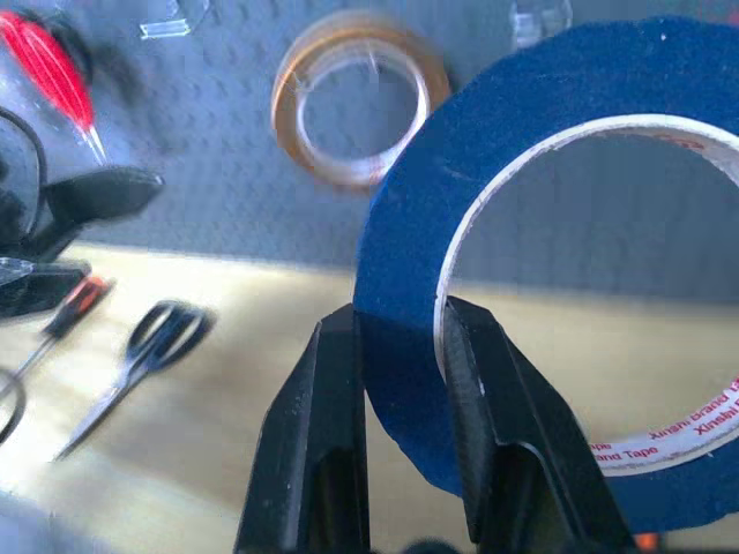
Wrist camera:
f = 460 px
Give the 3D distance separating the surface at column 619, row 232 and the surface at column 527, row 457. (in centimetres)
29.4 cm
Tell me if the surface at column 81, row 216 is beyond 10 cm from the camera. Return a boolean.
true
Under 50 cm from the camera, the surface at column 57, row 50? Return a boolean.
true
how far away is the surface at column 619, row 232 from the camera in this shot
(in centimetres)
30.8 cm
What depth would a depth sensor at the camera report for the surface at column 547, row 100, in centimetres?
9.7 cm
